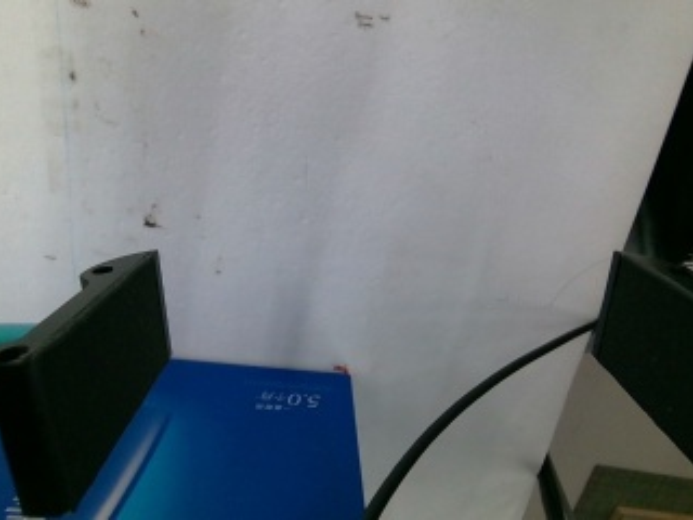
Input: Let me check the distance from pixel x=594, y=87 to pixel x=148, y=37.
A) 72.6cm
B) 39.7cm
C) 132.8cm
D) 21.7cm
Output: D
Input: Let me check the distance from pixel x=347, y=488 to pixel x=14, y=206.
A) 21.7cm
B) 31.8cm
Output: A
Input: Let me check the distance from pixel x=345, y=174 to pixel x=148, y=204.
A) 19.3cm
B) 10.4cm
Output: B
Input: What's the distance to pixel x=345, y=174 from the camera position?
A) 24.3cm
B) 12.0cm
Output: A
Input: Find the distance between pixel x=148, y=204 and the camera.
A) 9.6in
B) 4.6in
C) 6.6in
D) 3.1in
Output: A
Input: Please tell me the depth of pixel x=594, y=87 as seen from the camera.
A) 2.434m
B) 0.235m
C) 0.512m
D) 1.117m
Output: B
